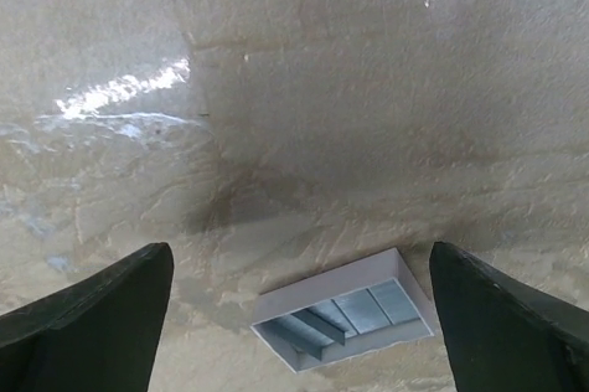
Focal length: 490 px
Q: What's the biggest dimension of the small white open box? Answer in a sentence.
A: The longest side of the small white open box is approximately 55 millimeters.
